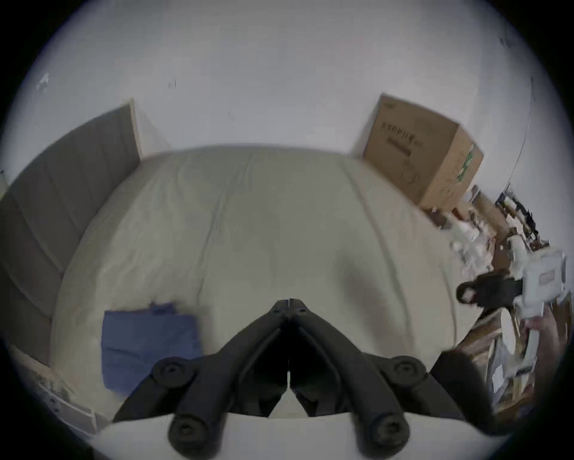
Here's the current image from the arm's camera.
Q: how far the spot at pixel (178, 221) from the spot at pixel (409, 235)
(Unit: inches) Answer in a sentence.
A: The spot at pixel (409, 235) lies at a distance from the spot at pixel (178, 221) of about 30.6 inches.
Q: How far off is the spot at pixel (190, 147) from the spot at pixel (223, 310)? (Unit: inches) Reply in plain English.
A: Straight-line distance, the spot at pixel (223, 310) to the spot at pixel (190, 147): 37.1 inches.
Q: Please determine how far apart the spot at pixel (273, 92) and the spot at pixel (365, 113) are. (Unit: inches) Answer in a sentence.
A: As the crow flies, the spot at pixel (273, 92) to the spot at pixel (365, 113) is 25.1 inches.
Q: In this photo, does the spot at pixel (365, 113) lie less than 22 inches from the point the shot was taken from? Return a boolean.
A: False
Q: What distance separates the spot at pixel (190, 147) from the camera? (Unit: inches) Answer in a sentence.
A: The spot at pixel (190, 147) has a depth from the camera of 32.2 inches.
Q: At what distance from the camera does the spot at pixel (223, 310) appear? (Unit: inches) Answer in a sentence.
A: The camera sees the spot at pixel (223, 310) at a depth of 11.2 inches.
